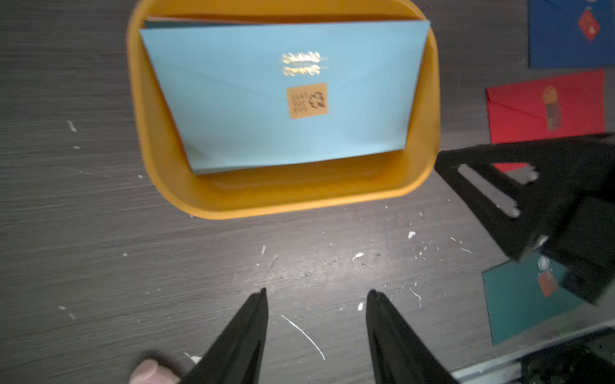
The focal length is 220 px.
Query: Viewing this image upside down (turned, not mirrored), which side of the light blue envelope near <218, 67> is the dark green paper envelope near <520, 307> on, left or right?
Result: Left
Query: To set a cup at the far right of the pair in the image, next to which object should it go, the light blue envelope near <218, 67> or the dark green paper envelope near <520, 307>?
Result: The dark green paper envelope
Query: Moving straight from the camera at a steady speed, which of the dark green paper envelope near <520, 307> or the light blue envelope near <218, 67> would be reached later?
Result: The dark green paper envelope
